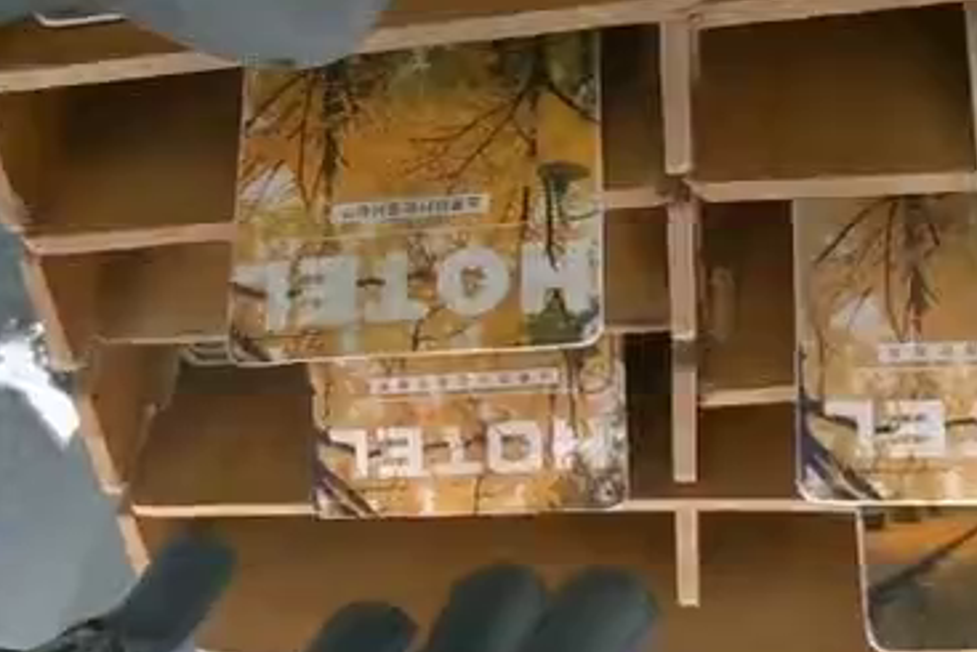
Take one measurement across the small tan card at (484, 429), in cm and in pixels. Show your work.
True size ~ 5.1 cm
Edges: (318, 438), (623, 423)
Size in pixels = sqrt((623 - 318)**2 + (438 - 423)**2) = 305 px
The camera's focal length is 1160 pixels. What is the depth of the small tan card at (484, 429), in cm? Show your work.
Depth = focal length * true size / size in pixels = 1160 * 5.1 / 305 = 19.4 cm
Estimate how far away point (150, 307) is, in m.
0.20
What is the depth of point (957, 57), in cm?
15.8
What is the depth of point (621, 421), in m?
0.18
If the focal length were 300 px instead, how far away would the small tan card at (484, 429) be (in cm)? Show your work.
Depth = focal length * true size / size in pixels = 300 * 5.1 / 305 = 5.0 cm
